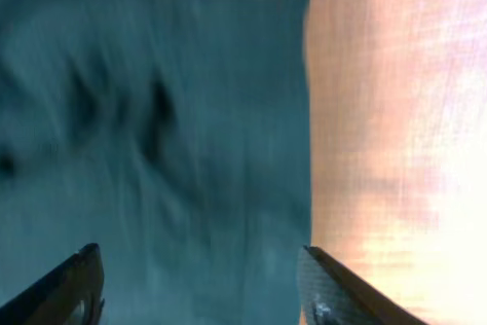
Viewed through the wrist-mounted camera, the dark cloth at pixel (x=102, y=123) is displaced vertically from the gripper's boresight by 0.9 centimetres up.
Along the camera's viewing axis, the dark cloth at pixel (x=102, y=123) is 16.7 centimetres out.
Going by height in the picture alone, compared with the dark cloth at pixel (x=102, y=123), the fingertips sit lower.
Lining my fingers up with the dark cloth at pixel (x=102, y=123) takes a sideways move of 5.3 centimetres left.
